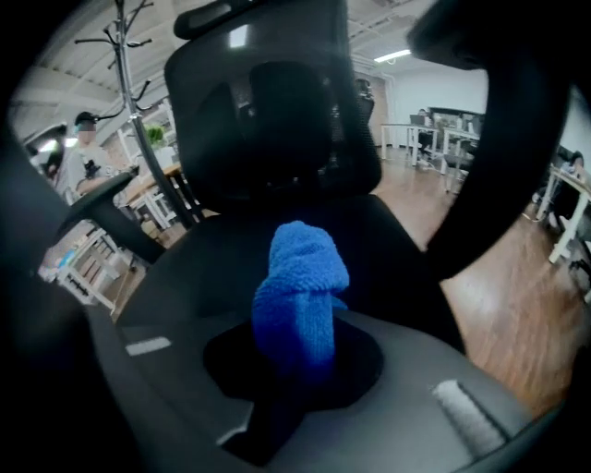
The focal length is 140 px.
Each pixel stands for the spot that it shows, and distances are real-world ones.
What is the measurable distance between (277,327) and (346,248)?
0.477ft

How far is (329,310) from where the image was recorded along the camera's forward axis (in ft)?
0.22

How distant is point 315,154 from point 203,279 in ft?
0.97

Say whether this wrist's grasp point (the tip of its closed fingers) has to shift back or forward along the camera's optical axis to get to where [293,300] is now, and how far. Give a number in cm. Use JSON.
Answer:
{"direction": "back", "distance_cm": 4.4}

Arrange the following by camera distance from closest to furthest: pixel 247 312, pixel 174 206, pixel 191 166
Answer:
1. pixel 247 312
2. pixel 191 166
3. pixel 174 206

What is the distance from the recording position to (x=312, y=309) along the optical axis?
0.209 ft

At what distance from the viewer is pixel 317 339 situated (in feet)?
0.20

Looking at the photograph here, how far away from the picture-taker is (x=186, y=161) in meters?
0.27

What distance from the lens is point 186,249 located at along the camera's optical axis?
0.838 ft

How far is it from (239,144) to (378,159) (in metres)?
0.28

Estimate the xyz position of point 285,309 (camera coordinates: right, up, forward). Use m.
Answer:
(-0.005, -0.036, 0.063)

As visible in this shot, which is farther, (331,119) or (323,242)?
(331,119)

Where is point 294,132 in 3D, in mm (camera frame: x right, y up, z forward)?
(-5, 193, 228)

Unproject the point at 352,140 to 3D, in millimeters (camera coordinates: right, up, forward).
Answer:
(106, 180, 226)

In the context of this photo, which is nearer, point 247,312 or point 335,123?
point 247,312

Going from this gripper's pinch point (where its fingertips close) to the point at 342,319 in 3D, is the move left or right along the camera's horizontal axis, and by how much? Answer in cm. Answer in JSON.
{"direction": "right", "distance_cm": 3.2}

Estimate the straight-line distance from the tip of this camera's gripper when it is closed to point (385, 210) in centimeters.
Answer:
23.3

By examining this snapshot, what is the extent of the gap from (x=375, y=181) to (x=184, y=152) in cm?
45.4

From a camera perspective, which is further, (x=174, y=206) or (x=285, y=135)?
(x=174, y=206)

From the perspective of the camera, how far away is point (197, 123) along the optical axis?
0.22 m

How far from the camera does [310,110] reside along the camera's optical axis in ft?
0.65

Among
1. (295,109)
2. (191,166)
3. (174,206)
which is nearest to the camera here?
(295,109)

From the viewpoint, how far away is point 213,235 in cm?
28.1

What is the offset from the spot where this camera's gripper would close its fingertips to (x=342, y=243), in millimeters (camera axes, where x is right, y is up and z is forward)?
(72, 41, 86)

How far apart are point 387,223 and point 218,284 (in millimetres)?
272

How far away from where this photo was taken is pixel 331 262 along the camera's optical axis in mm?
78
